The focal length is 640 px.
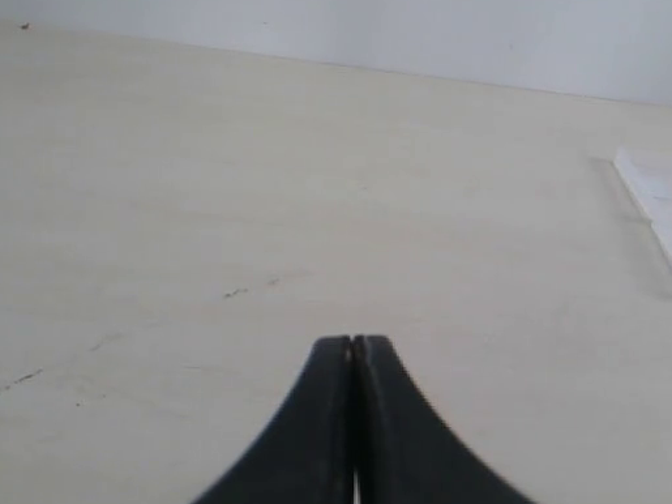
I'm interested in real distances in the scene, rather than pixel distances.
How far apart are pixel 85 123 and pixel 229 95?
0.433ft

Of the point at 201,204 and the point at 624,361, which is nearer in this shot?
the point at 624,361

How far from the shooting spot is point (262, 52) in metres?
0.67

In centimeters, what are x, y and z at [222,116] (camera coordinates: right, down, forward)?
(-10.0, -11.9, 55.9)

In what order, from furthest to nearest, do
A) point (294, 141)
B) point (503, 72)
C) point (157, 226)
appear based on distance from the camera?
point (503, 72)
point (294, 141)
point (157, 226)

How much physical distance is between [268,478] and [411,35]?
64.2 cm

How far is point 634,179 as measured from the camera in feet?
1.85

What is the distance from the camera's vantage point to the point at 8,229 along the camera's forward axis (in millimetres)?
408

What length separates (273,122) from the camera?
0.56m

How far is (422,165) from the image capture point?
0.54m

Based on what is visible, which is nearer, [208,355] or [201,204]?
[208,355]

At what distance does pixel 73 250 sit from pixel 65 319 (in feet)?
0.19

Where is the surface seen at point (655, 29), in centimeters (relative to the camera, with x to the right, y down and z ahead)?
(33.1, -23.0, 65.3)

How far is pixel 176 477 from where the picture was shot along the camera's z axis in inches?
11.63

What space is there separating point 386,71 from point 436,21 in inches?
2.88

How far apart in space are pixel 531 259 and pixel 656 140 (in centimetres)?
27.9

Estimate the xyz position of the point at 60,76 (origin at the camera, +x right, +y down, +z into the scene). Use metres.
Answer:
(-0.247, -0.158, 0.577)

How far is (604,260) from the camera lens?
1.521 feet

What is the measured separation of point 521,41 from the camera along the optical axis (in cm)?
66.2

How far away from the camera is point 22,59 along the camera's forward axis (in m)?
0.59

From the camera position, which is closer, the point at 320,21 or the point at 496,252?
the point at 496,252

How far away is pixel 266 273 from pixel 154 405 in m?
0.11

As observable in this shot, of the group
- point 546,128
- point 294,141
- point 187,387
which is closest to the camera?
point 187,387
